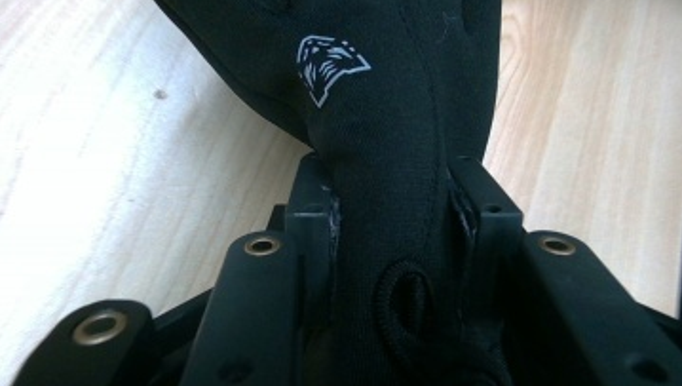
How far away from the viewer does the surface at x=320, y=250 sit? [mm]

It's about 82 millimeters away.

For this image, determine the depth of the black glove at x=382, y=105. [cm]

Roughly 9.0 centimeters.

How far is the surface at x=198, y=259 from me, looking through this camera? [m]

About 0.141 meters.

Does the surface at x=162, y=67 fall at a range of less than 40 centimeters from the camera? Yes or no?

yes

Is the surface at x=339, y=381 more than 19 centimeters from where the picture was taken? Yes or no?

no

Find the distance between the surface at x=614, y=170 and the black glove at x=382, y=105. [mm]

~162 millimeters

